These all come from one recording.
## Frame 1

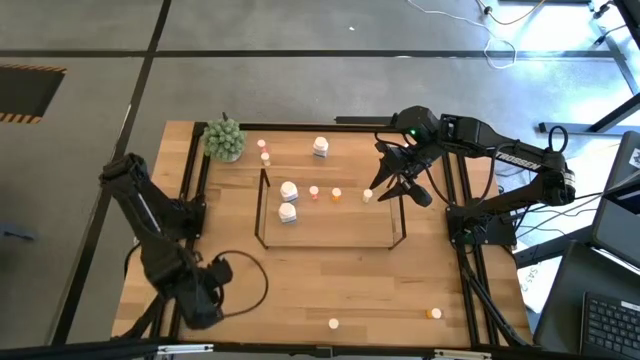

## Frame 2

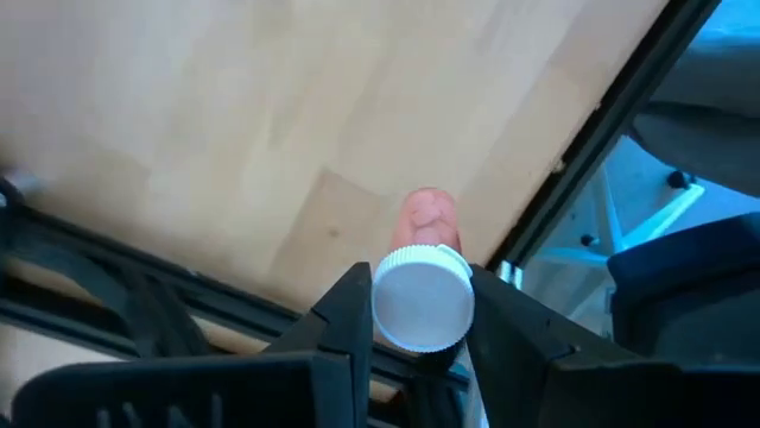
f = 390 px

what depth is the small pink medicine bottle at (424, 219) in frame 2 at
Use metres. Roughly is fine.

Approximately 0.14 meters.

